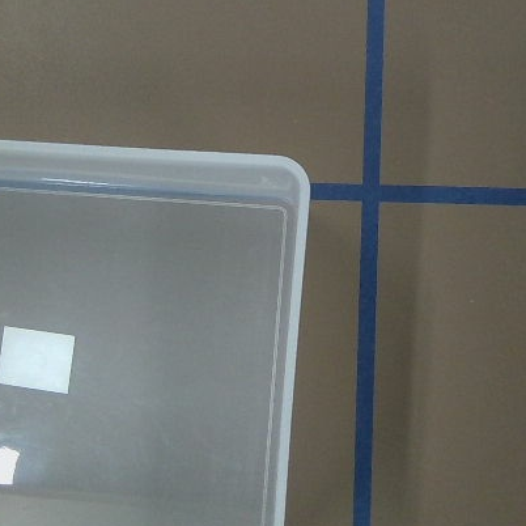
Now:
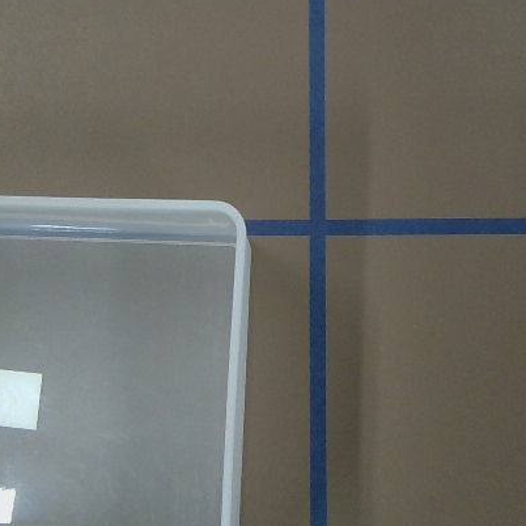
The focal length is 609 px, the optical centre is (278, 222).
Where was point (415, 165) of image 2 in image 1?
[478, 130]
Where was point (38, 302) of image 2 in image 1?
[72, 262]
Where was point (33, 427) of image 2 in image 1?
[64, 390]
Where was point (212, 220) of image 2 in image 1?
[267, 179]
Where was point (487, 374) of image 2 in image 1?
out of view
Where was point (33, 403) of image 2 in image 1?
[65, 366]
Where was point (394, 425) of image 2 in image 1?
[444, 403]
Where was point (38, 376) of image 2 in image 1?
[70, 338]
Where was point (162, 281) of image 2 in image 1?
[204, 244]
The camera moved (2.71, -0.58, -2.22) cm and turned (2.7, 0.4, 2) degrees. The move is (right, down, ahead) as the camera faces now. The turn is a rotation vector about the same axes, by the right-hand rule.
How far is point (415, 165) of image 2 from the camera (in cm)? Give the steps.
Same point in image 1: (478, 130)
Lens distortion: small
With the camera's turn undone = (478, 130) rotated by (-2.7, -0.4, -2) degrees = (469, 153)
Parallax in x = 469 − 415 = 54 px
Pixels from centre = 469 − 278 = 191 px
Depth = (focal length × move right − pixels from centre × move ahead) / parallax = (609 × 2.71 − 191 × (-2.22)) / 54 = (1650.39 − (-424.02)) / 54 = 2074.41 / 54 = 38.4 cm
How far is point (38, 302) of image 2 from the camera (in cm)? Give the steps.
Same point in image 1: (72, 262)
Lens distortion: small
With the camera's turn undone = (72, 262) rotated by (-2.7, -0.4, -2) degrees = (68, 298)
Parallax in x = 68 − 38 = 30 px
Pixels from centre = 68 − 278 = -210 px
Depth = (focal length × move right − pixels from centre × move ahead) / parallax = (609 × 2.71 − (-210) × (-2.22)) / 30 = (1650.39 − 466.2) / 30 = 1184.19 / 30 = 39.5 cm
